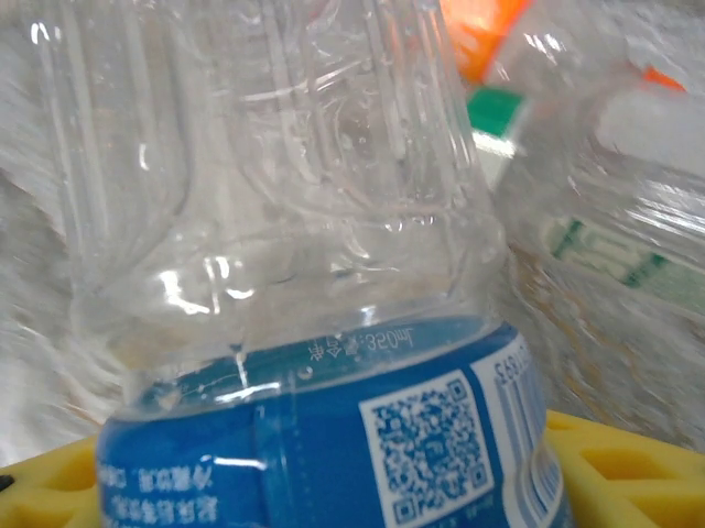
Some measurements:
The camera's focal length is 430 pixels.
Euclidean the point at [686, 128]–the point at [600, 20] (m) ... 0.122
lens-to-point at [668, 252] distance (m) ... 0.134
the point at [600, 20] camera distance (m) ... 0.227
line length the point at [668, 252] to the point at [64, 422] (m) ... 0.240
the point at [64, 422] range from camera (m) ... 0.183
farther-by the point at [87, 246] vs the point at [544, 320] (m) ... 0.038
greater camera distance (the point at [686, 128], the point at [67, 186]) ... point at [67, 186]
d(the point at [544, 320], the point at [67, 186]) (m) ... 0.244
